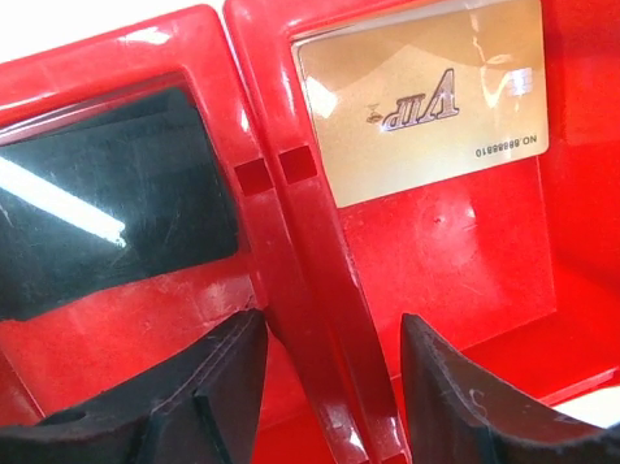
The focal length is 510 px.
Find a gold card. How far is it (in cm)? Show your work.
Pixel: (423, 102)
Endpoints: (415, 19), (455, 175)
Apparent size = sqrt((455 - 415)^2 + (175 - 19)^2) = 161 px
Physical size: about 5.4 cm
Depth = focal length * physical size / apparent size = 510 * 5.4 / 161 = 17.1 cm
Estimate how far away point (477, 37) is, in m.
0.163
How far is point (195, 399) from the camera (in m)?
0.083
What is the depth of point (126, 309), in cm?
18.8
